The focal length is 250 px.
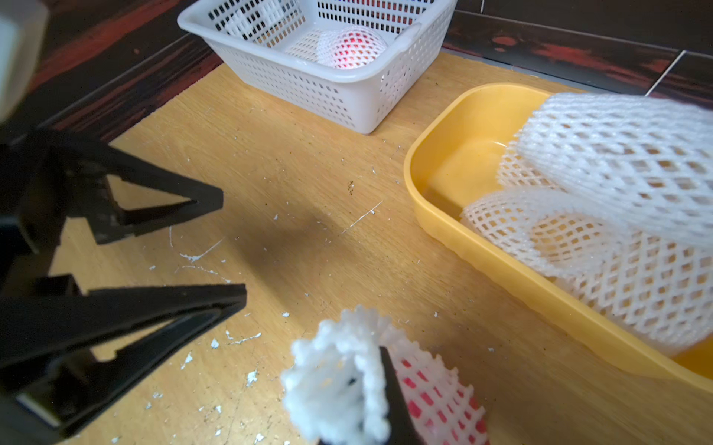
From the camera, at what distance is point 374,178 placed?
0.30 m

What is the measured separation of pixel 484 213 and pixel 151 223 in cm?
23.9

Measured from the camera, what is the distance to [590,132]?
14.6 centimetres

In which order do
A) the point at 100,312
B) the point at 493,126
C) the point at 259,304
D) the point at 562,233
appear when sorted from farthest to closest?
1. the point at 493,126
2. the point at 259,304
3. the point at 562,233
4. the point at 100,312

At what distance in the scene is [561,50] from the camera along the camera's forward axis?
33.1 cm

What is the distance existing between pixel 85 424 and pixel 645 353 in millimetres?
270

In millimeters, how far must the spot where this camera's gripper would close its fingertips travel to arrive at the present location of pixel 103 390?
108

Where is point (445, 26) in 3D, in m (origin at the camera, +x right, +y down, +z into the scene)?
(0.114, -0.244, 0.336)

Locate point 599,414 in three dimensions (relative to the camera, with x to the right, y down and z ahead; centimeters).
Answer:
(16.3, 12.4, 16.9)

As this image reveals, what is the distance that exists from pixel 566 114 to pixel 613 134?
26mm

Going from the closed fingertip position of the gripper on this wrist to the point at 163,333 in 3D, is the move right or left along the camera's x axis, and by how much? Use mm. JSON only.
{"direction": "left", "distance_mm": 94}

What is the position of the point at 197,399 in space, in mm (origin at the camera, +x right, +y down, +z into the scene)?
(-141, 143, 213)

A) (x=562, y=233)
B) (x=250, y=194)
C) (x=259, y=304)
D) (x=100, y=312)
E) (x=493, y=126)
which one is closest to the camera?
(x=100, y=312)

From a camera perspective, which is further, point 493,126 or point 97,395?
point 493,126

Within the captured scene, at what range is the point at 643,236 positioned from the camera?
15.5 centimetres

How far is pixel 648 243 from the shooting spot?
0.505 feet

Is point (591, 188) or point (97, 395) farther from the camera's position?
point (591, 188)

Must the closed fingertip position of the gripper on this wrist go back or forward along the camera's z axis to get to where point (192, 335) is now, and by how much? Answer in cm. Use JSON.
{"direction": "forward", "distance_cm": 2.8}

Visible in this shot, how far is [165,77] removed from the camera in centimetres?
50.5

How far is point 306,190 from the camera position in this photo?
0.30 meters

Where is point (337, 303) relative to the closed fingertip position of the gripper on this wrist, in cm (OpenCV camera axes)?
(-2.3, 2.2, 13.8)

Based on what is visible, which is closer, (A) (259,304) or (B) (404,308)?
(B) (404,308)

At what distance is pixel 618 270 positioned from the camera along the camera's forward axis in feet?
0.53

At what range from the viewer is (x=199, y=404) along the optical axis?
21.1 cm

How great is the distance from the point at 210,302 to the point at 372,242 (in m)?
0.16

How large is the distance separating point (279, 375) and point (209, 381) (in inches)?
2.57

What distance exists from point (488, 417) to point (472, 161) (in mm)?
224
